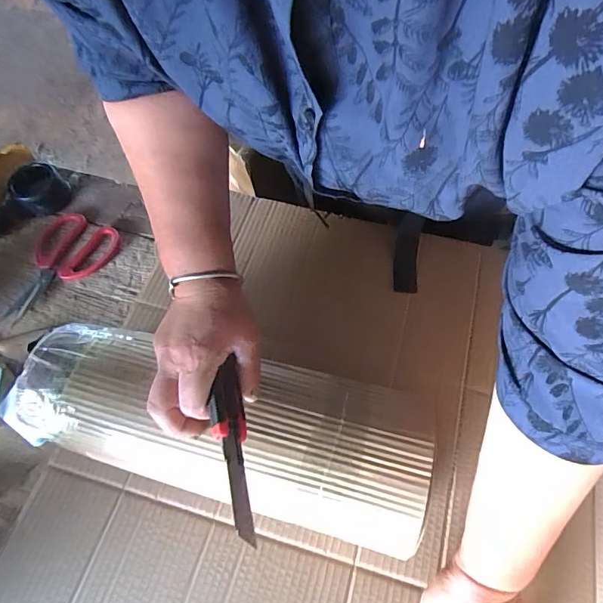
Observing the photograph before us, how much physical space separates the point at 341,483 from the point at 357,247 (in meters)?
0.344

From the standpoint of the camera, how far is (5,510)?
481 millimetres

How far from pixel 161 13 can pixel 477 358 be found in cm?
47.6

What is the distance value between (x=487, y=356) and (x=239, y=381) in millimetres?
326

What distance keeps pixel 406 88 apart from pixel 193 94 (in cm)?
16.7

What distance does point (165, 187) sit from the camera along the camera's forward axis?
0.366 m

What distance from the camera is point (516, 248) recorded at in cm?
26.4

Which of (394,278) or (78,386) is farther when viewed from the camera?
(394,278)

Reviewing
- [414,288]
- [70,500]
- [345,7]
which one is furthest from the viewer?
[414,288]

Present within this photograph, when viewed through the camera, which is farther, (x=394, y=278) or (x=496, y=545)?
(x=394, y=278)

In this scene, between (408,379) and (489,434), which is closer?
(489,434)

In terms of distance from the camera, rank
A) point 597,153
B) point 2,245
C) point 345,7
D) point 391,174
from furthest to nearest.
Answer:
point 2,245
point 391,174
point 345,7
point 597,153

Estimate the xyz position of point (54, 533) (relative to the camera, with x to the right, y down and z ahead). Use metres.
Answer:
(-0.255, 0.241, 0.458)

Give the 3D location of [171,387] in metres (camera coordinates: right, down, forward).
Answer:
(-0.105, 0.069, 0.351)

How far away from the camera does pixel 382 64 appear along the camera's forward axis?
0.674 ft

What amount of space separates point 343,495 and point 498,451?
0.135 metres

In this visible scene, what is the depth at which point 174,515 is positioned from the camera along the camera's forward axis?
0.465 meters

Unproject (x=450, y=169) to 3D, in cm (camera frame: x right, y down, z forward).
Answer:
(8.6, -7.5, 23.7)

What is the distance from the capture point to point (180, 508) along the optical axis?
469 mm

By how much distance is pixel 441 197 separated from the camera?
26.6 cm

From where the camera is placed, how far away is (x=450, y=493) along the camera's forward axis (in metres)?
0.460

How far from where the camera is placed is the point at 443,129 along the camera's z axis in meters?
0.219

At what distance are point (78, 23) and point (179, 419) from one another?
29.6 centimetres
